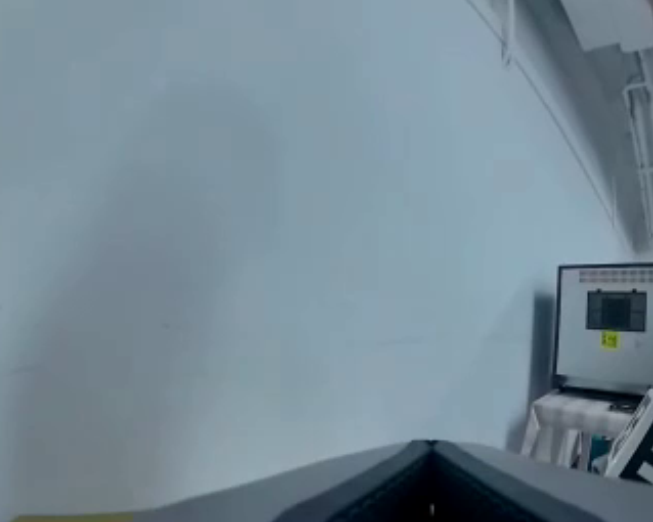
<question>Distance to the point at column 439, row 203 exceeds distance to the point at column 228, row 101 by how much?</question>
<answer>The extra depth of the point at column 439, row 203 over the point at column 228, row 101 is 230 mm.</answer>
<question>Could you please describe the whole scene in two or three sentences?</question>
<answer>Most of the view is a plain, pale bluish-white wall with soft shadows on it. On the right, a screen with a dark frame and a light display stands on a white surface, with some white pipes or fittings above it near the ceiling. A grey and black shape, probably part of the gripper, runs along the bottom edge.</answer>
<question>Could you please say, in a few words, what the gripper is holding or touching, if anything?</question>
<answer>Nothing that can be seen</answer>
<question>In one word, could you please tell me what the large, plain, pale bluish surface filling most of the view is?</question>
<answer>Wall</answer>
